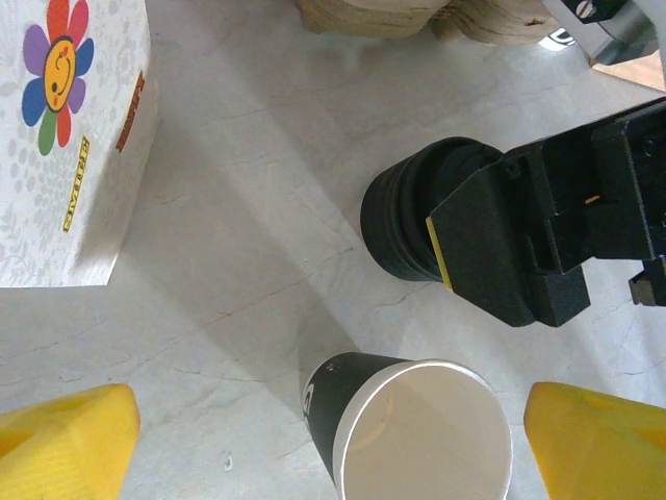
**What's the depth of the spot at pixel <41, 360> in this frame?
a) 0.463 metres
b) 0.054 metres
c) 0.111 metres
d) 0.227 metres**
d

**From the camera, how far is the spot at pixel <249, 475>?
a) 1.642 metres
b) 0.257 metres
c) 0.477 metres
d) 0.885 metres**
b

**The spot at pixel <165, 158> is further than the spot at pixel <483, 186> by how much?
a) 0.051 metres
b) 0.076 metres
c) 0.115 metres
d) 0.033 metres**
c

